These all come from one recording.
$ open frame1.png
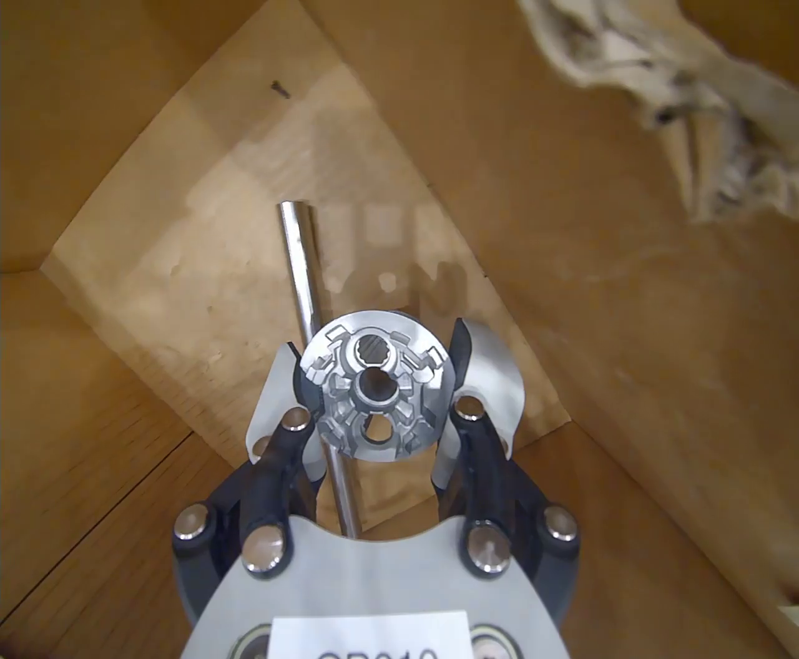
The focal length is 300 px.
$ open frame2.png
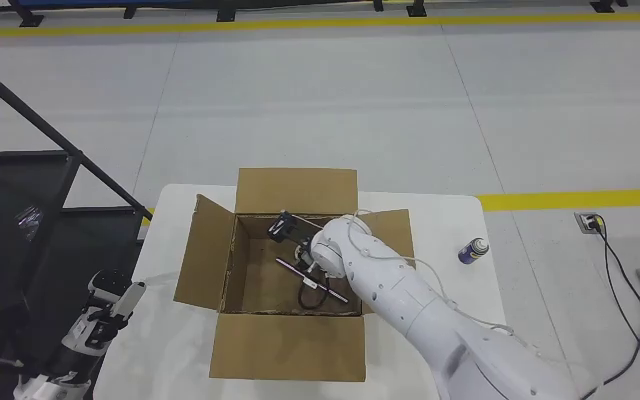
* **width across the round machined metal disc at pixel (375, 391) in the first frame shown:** 4.7 centimeters
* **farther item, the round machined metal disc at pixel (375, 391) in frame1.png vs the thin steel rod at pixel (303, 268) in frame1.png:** the thin steel rod
